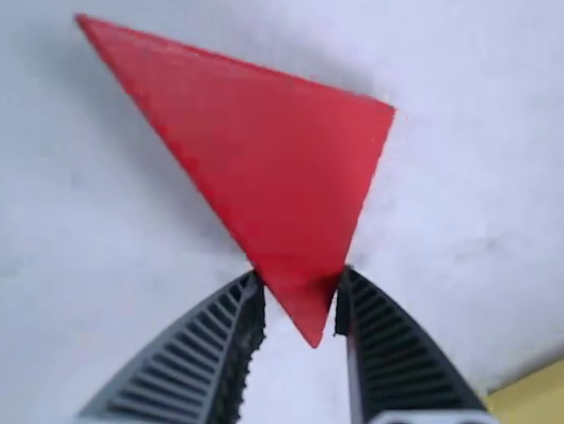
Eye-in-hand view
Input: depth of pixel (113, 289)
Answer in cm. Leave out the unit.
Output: 14
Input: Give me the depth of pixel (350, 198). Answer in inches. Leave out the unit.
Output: 5
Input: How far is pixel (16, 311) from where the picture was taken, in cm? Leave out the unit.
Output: 15
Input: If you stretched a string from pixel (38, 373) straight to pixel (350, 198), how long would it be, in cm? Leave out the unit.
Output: 12
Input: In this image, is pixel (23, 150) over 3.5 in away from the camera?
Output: Yes
